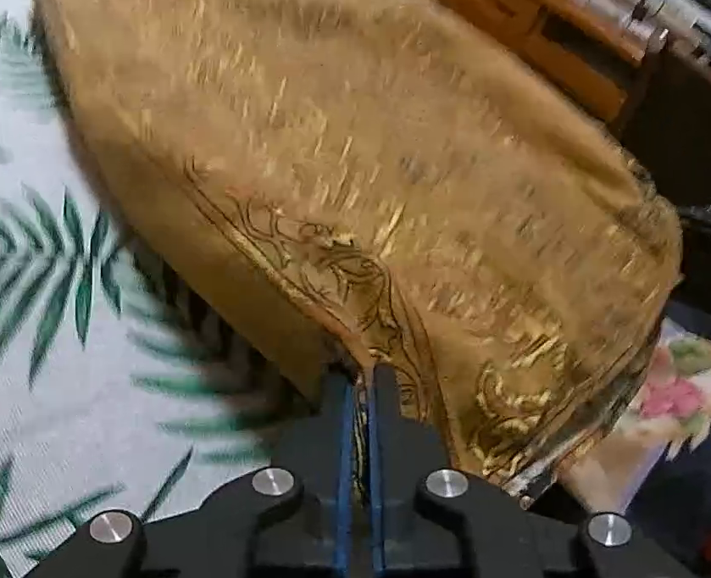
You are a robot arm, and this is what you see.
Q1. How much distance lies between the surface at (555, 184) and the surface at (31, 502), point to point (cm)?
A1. around 24.0 centimetres

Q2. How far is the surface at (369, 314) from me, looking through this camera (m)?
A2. around 0.137 metres

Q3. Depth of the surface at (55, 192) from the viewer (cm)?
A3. around 18.1 centimetres

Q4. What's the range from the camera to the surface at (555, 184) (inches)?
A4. around 9.1 inches

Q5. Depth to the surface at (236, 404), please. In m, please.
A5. around 0.158 metres

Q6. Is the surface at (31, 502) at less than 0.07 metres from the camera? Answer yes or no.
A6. no

